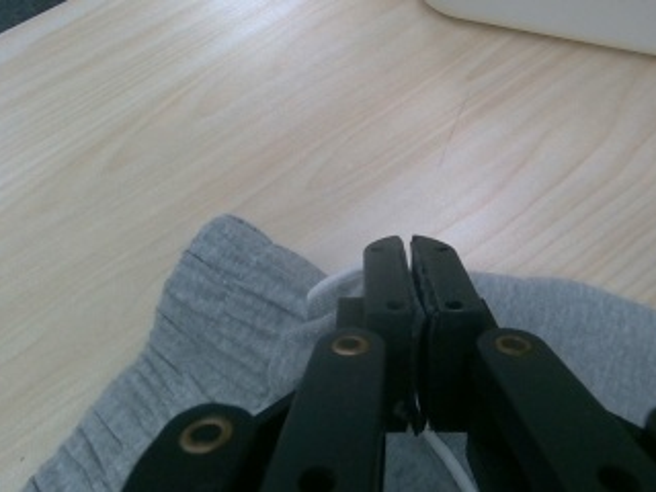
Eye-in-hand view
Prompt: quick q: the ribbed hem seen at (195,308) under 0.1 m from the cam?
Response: No

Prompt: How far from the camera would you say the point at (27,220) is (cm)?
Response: Approx. 21.5 cm

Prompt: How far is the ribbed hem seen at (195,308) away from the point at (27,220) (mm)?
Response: Approx. 95 mm

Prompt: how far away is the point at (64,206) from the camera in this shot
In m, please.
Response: Approx. 0.216 m

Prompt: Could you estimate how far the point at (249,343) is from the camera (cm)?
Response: Approx. 17.9 cm

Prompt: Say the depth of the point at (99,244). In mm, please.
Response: Approx. 208 mm

